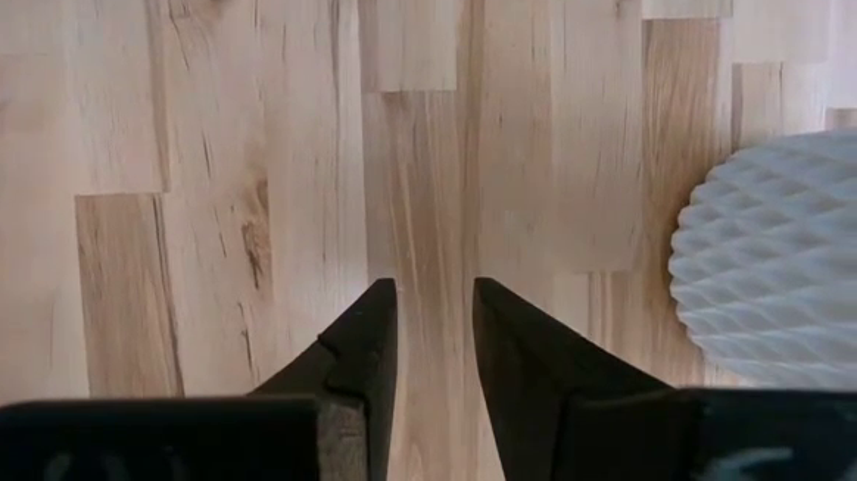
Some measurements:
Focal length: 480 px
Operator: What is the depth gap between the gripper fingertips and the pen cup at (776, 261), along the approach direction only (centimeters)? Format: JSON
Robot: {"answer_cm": 5.4}
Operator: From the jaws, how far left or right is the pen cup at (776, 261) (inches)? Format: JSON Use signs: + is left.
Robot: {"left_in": -4.9}
